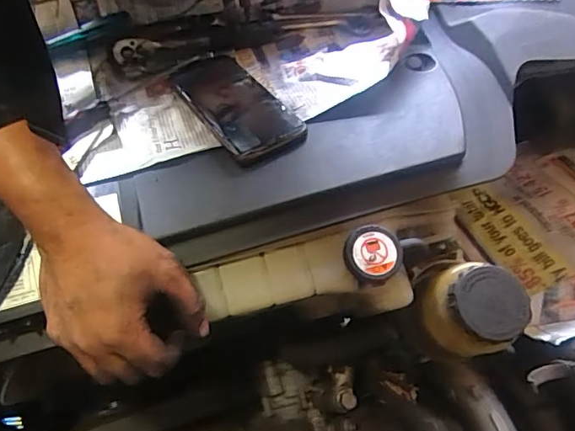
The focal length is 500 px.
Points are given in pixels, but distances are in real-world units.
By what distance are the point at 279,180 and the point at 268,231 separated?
0.049 meters

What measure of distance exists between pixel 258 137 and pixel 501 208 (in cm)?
39.6

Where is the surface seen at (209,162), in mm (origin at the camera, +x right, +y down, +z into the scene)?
(-75, -51, 475)

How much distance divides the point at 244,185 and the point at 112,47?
0.820ft

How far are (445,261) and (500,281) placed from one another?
0.085 metres

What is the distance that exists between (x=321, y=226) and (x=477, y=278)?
0.141m

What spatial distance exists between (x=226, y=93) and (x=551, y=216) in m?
0.450

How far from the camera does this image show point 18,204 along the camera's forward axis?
0.376 metres

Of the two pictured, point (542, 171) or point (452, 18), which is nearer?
point (452, 18)

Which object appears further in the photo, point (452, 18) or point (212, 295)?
point (452, 18)

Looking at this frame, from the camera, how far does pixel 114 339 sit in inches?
14.30

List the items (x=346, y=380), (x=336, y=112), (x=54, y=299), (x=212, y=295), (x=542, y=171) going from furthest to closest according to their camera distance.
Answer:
(x=542, y=171), (x=346, y=380), (x=336, y=112), (x=212, y=295), (x=54, y=299)

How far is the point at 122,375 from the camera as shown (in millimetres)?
393

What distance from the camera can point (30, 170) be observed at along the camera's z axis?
369 millimetres

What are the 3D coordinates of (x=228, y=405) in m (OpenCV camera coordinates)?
(-0.080, 0.252, 0.668)

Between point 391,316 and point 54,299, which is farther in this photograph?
point 391,316

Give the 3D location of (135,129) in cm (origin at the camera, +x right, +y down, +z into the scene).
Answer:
(-15.7, -8.9, 50.3)

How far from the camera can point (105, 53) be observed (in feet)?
1.806

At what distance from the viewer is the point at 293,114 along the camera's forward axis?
19.81 inches

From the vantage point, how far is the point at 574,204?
671mm

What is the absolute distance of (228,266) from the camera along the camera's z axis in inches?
17.58

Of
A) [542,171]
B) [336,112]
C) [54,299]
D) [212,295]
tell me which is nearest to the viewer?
[54,299]

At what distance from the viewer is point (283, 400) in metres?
0.600
